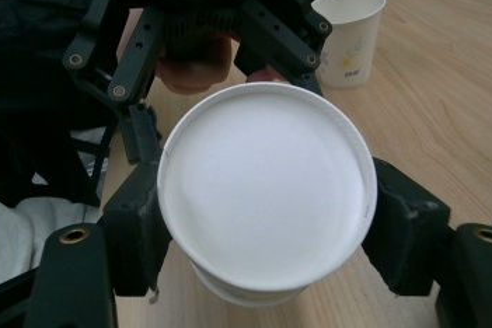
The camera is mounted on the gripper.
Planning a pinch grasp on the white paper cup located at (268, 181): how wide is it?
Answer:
Around 5.4 centimeters, I'd say.
